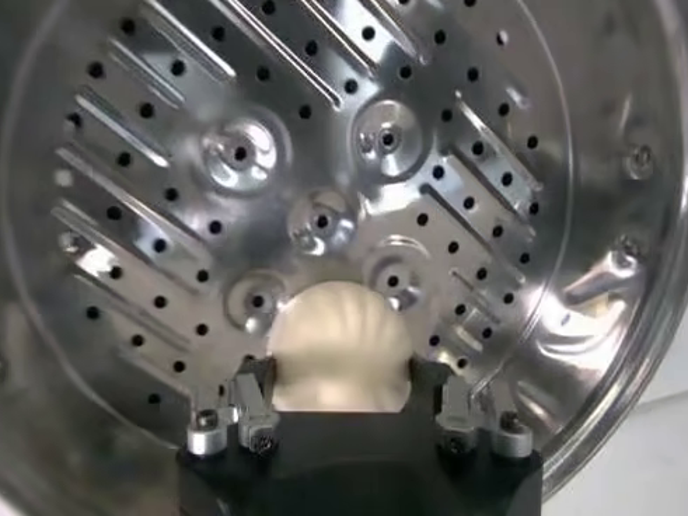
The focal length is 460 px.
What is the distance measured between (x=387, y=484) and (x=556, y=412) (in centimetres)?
12.6

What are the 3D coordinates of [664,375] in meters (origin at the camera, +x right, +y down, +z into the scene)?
(0.356, 0.130, 0.523)

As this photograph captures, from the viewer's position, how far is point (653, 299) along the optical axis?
8.16 inches

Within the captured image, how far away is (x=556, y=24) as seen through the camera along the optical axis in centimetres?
21.5

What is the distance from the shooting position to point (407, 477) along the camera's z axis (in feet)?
0.438

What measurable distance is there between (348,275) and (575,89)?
0.470 feet

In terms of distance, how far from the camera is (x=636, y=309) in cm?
21.2

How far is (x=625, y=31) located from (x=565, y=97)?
0.045 metres

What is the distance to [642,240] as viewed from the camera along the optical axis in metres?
0.214

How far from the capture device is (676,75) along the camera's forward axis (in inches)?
7.02

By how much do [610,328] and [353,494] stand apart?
15.8cm

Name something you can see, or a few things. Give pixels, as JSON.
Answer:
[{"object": "baozi", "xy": [338, 338]}]

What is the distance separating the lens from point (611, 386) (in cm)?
21.0

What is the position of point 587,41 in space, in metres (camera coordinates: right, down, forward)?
(0.108, -0.096, 0.209)

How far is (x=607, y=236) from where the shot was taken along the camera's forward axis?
0.230 metres

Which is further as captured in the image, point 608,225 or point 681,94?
point 608,225

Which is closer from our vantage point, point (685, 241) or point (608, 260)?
point (685, 241)

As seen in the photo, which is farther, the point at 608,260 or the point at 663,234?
the point at 608,260
